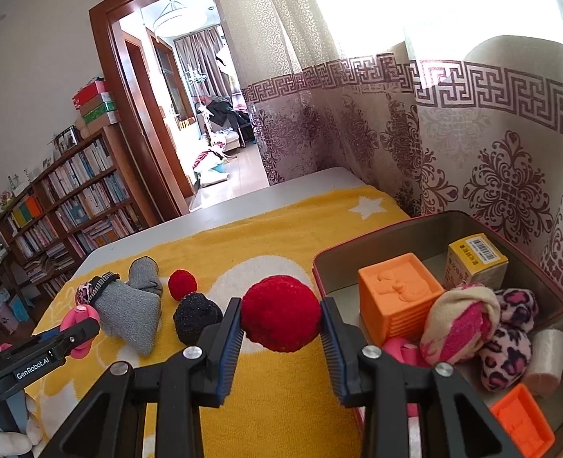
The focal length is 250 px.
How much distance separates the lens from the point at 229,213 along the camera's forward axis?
53.3 centimetres

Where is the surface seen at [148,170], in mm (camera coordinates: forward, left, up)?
(1549, 930, 415)

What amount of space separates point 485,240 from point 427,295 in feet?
0.30

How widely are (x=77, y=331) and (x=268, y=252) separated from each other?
0.27 meters

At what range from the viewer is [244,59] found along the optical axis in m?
0.49

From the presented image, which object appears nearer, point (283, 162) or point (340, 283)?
point (340, 283)

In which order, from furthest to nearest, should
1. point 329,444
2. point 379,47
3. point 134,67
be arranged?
point 134,67, point 379,47, point 329,444

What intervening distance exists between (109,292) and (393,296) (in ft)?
0.97

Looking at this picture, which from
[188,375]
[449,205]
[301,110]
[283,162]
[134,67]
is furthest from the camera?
[134,67]

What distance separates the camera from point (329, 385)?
16.9cm

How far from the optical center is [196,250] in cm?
42.3

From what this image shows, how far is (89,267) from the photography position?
0.52 m

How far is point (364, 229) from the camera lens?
338 millimetres

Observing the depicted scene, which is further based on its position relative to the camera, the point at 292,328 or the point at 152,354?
the point at 152,354

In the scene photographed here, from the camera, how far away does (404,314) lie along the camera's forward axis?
15.2 cm

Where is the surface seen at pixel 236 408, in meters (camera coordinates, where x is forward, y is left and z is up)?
(0.168, 0.038, -0.148)

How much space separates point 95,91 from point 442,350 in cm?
182.6

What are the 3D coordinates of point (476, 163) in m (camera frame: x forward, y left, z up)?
(0.210, -0.216, 0.075)

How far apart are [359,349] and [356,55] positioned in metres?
0.41

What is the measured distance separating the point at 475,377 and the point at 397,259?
12.0 centimetres

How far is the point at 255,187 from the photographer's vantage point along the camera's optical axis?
2.70 metres

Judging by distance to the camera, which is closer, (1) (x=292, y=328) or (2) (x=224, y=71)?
(1) (x=292, y=328)

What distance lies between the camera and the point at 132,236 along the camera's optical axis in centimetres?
60.5
